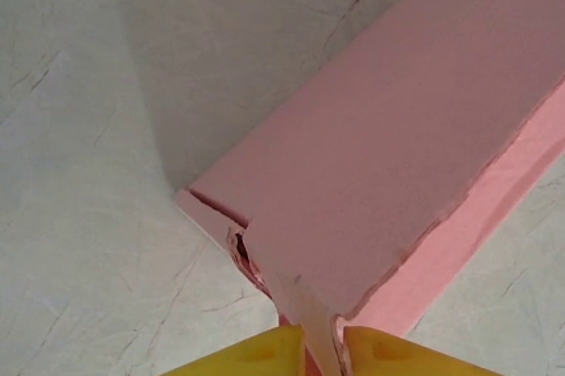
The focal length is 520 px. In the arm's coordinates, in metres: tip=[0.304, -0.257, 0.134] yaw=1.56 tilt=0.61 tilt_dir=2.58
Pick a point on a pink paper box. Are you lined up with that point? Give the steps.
Pink paper box: pixel (378, 250)
Spot straight below the gripper: (221, 266)
Error right in the picture ~ -0.001 m
Error up in the picture ~ 0.022 m
Picture right, in the arm's axes = (cos(yaw), sin(yaw)) = (cos(1.56), sin(1.56)) = (0.011, 1.000)
Picture up, in the arm's axes = (-sin(yaw), cos(yaw)) = (-1.000, 0.011)
Move = error right * picture right + error up * picture up = -0.001 * (0.011, 1.000) + 0.022 * (-1.000, 0.011) = (-0.022, -0.001) m
Target = tip + move = (0.304, -0.257) + (-0.022, -0.001) = (0.282, -0.258) m
Length of the move = sqrt((-0.022)**2 + (-0.001)**2) = 0.022 m
Lined up (within 0.02 m)? 0.022 >= 0.02, so no
